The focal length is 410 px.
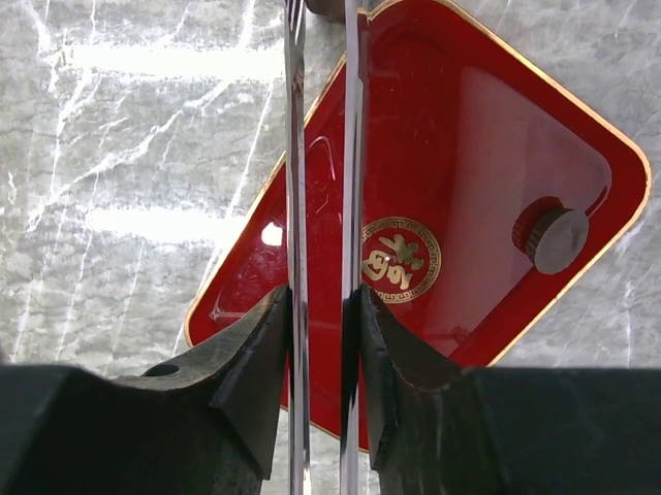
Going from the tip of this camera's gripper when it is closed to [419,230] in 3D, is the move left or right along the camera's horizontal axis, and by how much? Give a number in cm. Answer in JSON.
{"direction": "right", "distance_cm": 5.2}

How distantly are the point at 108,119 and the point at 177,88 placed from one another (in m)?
0.045

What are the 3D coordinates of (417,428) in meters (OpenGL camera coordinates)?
(0.010, -0.023, -0.050)

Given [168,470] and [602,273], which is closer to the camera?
[168,470]

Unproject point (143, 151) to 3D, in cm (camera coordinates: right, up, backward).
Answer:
(-11.1, 5.4, -23.1)

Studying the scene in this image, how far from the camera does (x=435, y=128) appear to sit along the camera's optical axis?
21.4 centimetres

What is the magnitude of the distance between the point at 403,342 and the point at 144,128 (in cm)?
20.2

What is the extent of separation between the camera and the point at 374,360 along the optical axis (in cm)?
8.1

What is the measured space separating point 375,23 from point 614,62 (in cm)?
12.1

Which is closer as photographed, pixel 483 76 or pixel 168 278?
pixel 483 76

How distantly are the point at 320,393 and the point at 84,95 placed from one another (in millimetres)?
232

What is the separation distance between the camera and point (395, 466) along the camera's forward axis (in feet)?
0.225

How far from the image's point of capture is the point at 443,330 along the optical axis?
0.842 ft

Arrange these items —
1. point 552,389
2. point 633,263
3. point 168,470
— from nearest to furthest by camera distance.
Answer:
point 552,389, point 168,470, point 633,263

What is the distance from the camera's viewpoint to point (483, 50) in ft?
0.626

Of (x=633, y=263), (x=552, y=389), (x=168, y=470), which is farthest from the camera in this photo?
(x=633, y=263)

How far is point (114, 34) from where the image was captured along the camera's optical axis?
0.688 ft

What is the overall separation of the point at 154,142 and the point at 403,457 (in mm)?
222

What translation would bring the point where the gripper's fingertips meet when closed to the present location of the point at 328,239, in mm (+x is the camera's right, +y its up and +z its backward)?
(0, 22, -91)

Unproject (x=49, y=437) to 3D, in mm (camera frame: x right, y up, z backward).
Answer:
(-23, -15, -32)

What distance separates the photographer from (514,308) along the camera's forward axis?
24.2 centimetres

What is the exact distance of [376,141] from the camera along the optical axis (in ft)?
0.716

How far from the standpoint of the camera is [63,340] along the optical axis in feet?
0.926

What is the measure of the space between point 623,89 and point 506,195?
0.075 m

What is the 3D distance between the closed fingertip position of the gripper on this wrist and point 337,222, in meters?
0.093

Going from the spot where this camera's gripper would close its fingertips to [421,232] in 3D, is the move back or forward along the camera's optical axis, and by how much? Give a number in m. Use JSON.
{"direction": "forward", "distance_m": 0.086}
